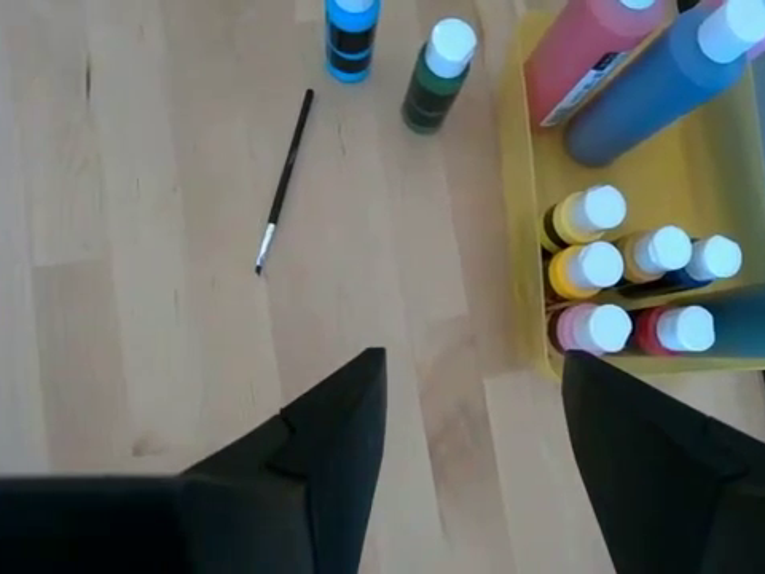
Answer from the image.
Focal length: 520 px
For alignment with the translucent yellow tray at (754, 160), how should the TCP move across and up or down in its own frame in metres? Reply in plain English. Slide 0.233 meters right and 0.007 meters up.
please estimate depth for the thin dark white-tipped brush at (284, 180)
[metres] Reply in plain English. That's 0.365 meters.
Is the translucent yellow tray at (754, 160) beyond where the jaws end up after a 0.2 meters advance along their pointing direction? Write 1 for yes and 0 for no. 1
